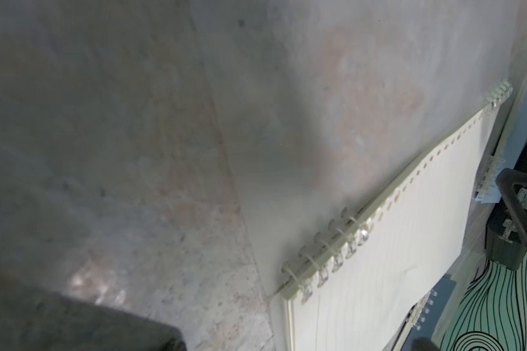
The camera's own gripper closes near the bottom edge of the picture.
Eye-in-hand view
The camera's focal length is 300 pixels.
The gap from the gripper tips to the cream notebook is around 4 inches.
